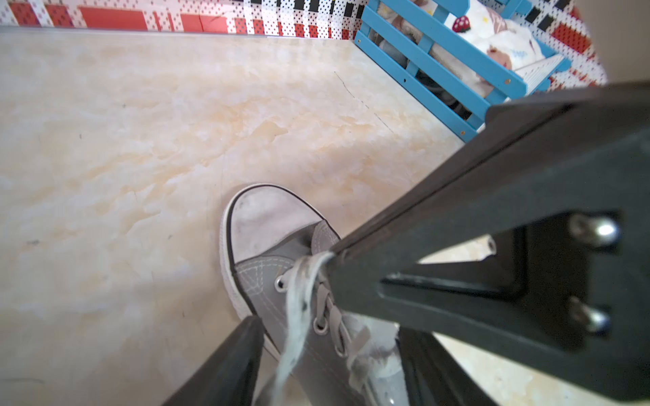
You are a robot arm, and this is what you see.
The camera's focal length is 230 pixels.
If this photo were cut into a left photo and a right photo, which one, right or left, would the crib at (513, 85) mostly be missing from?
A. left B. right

A

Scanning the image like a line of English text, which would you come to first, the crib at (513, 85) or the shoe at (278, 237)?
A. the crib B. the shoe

B

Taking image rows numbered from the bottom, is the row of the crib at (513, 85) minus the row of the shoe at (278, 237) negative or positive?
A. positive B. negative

A

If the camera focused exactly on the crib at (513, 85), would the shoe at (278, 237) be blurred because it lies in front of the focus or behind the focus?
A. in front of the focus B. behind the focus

A

